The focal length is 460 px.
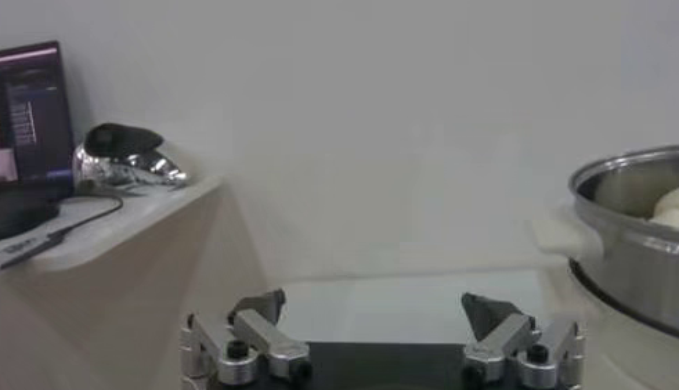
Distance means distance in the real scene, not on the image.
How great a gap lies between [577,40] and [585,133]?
134mm

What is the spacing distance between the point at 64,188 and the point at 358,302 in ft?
1.762

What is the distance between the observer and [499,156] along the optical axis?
688 mm

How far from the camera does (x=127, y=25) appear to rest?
0.760 meters

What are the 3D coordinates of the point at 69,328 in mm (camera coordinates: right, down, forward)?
(-541, 267, 932)

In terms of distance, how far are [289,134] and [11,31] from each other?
52.9cm

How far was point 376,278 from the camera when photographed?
29.98 inches

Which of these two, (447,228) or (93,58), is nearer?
(447,228)

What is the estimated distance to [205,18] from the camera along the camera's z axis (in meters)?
0.730

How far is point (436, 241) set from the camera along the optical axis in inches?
29.09

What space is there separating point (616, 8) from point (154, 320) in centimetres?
93.4

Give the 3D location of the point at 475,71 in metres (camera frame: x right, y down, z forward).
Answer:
(0.202, -0.184, 0.666)

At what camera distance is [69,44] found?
78.9cm

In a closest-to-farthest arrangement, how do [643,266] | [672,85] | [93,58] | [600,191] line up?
[643,266] < [600,191] < [672,85] < [93,58]

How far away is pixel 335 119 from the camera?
0.725m

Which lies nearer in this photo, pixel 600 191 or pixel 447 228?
pixel 600 191

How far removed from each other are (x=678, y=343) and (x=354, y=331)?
1.358 ft

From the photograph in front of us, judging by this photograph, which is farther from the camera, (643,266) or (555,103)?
(555,103)

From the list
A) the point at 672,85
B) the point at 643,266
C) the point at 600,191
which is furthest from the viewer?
the point at 672,85

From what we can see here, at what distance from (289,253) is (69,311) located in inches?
19.04

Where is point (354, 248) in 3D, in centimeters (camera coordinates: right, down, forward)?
(2.6, 8.9, 77.0)

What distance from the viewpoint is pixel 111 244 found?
0.522m

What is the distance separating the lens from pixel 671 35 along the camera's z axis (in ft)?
1.981
